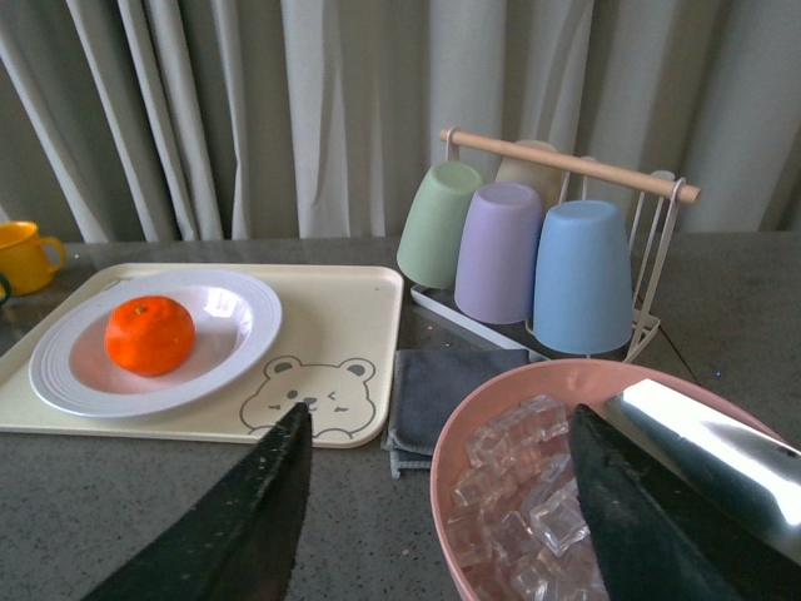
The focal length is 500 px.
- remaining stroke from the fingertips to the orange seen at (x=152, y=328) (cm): 28.7
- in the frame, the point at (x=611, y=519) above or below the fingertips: below
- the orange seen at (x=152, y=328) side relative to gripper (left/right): left
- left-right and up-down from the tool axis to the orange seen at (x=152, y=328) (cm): 22.5 left / 16.3 down
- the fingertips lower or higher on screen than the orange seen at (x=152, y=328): lower
